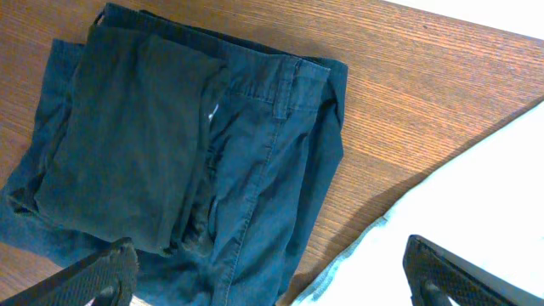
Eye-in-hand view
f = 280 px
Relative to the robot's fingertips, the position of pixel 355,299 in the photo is lower.
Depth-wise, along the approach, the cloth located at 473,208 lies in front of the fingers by 4.8 inches.
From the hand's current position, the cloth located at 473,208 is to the right.
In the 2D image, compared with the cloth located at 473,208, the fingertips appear lower.
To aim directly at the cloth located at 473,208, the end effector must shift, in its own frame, down.
